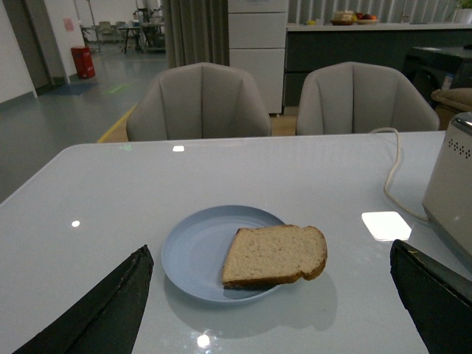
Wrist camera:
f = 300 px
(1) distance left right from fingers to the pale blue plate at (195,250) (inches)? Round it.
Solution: 3 inches to the left, roughly.
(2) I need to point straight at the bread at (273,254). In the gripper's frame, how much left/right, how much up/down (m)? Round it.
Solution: Shift 0.04 metres to the right and 0.22 metres down.
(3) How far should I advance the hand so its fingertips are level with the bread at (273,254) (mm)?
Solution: Estimated 218 millimetres.
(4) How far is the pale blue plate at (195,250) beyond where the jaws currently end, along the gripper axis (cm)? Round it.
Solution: Roughly 26 centimetres.
